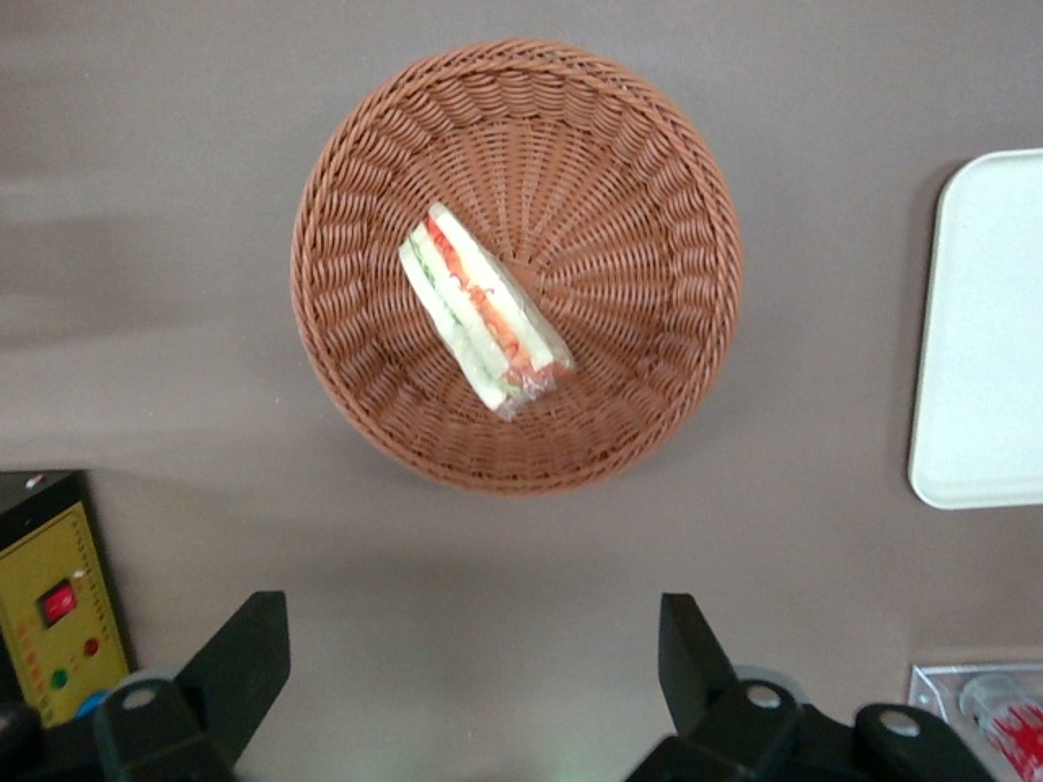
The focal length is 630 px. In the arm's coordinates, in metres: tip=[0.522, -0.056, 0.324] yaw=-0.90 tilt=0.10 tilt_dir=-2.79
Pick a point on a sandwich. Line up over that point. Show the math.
Sandwich: pixel (484, 310)
Where the gripper would land: (513, 402)
Error right in the image ≈ -0.018 m
Error up in the image ≈ 0.047 m
Image right, in the arm's axes = (cos(yaw), sin(yaw)) = (cos(-0.90), sin(-0.90)) = (0.622, -0.783)
Image up, in the arm's axes = (-sin(yaw), cos(yaw)) = (0.783, 0.622)
Move = error right × image right + error up × image up = -0.018 × (0.622, -0.783) + 0.047 × (0.783, 0.622) = (0.026, 0.043) m
New position = tip + move = (0.522, -0.056) + (0.026, 0.043) = (0.548, -0.013) m
Distance to move = √(0.026² + 0.043²) = 0.050 m
Already lined up (within 0.02 m)? 0.050 ≥ 0.02, so no
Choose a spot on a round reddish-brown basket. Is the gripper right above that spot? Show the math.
Round reddish-brown basket: pixel (654, 163)
Where the gripper would land: (513, 402)
Error right in the image ≈ 0.088 m
Error up in the image ≈ 0.134 m
Image right, in the arm's axes = (cos(yaw), sin(yaw)) = (cos(-0.90), sin(-0.90)) = (0.622, -0.783)
Image up, in the arm's axes = (-sin(yaw), cos(yaw)) = (0.783, 0.622)
Move = error right × image right + error up × image up = 0.088 × (0.622, -0.783) + 0.134 × (0.783, 0.622) = (0.160, 0.014) m
New position = tip + move = (0.522, -0.056) + (0.160, 0.014) = (0.682, -0.042) m
Distance to move = √(0.160² + 0.014²) = 0.161 m
Lined up (within 0.02 m)? 0.161 ≥ 0.02, so no
